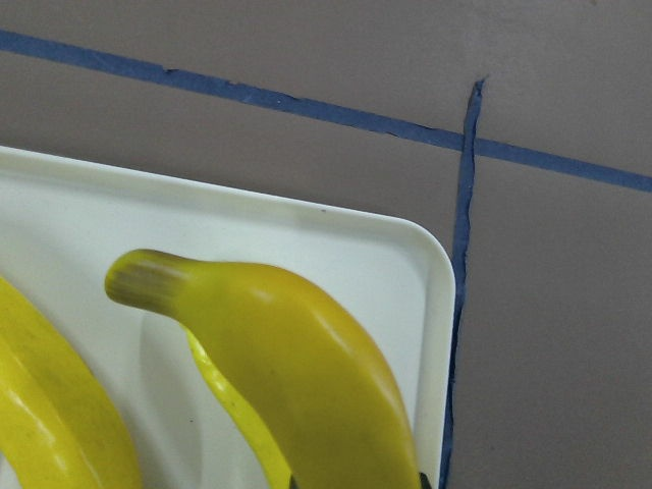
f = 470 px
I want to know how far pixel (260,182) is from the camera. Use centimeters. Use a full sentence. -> The range from the camera to pixel (260,182) is 24.0 centimeters.
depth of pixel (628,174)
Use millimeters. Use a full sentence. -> In this image, the depth of pixel (628,174) is roughly 292 millimeters.
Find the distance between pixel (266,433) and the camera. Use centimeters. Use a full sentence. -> Measured from the camera, pixel (266,433) is 19.2 centimeters away.
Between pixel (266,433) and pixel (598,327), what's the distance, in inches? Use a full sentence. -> The real-world distance between pixel (266,433) and pixel (598,327) is approximately 8.0 inches.
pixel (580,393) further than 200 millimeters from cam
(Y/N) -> Y
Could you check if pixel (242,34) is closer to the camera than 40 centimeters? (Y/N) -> Y
